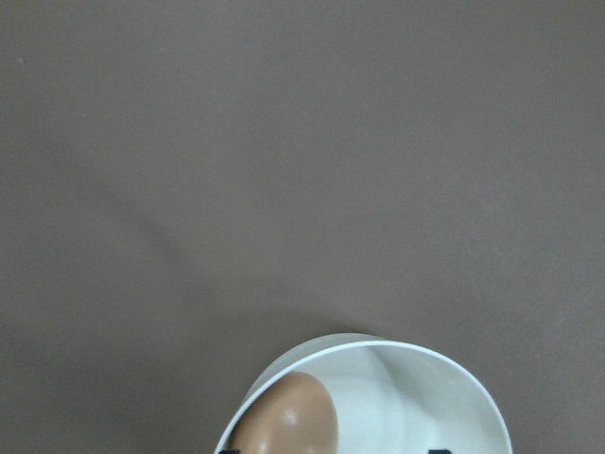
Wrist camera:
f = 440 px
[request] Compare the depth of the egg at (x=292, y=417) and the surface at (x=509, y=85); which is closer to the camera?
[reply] The egg at (x=292, y=417).
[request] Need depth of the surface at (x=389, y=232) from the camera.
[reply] ~8.0 inches.
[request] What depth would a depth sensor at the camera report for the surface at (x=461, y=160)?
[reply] ~8.1 inches.
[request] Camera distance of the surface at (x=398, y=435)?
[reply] ~8.1 inches.
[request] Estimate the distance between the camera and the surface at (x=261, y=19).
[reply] ~7.4 inches.
